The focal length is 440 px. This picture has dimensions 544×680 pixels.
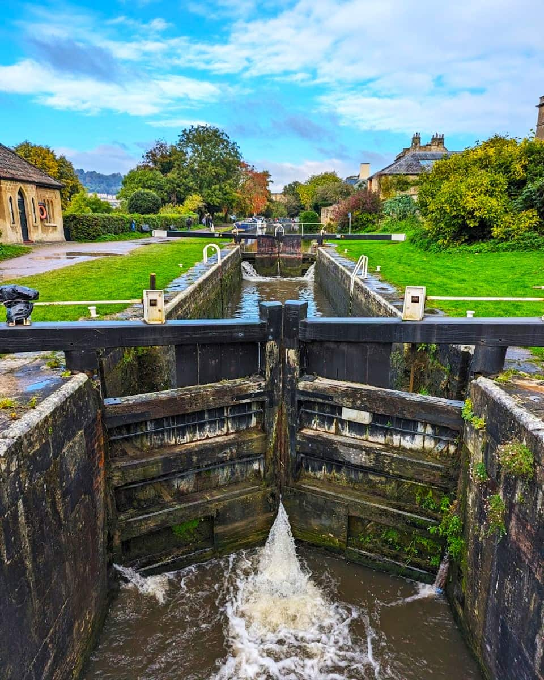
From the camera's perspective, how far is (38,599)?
3.27 m

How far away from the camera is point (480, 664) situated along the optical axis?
395cm

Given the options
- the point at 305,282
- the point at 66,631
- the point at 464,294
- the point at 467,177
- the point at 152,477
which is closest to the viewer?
the point at 66,631

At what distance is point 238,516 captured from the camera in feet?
17.8

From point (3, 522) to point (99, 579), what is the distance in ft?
6.44

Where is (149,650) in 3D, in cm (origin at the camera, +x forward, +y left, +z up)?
(426, 118, -299)

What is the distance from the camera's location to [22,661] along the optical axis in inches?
119

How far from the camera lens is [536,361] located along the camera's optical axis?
5.02m

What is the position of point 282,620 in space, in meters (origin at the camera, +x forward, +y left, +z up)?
(4.64, -0.11, -2.95)

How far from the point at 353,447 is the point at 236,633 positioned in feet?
7.39

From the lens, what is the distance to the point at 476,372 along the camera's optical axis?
4520 millimetres

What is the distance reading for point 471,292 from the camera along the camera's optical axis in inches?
353

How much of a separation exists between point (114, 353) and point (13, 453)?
234 cm

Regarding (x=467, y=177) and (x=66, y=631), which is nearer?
(x=66, y=631)

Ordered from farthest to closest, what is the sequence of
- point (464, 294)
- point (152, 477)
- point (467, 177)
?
1. point (467, 177)
2. point (464, 294)
3. point (152, 477)

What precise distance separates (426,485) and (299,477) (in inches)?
61.6

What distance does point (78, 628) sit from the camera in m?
3.89

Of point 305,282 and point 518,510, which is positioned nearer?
point 518,510

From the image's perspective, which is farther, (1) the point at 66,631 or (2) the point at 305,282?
(2) the point at 305,282

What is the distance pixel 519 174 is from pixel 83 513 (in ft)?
58.1

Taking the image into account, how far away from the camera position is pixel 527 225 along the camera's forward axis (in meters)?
15.2

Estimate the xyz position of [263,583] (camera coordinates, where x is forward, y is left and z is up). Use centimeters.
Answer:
(507, 9, -279)

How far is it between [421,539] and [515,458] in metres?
2.18
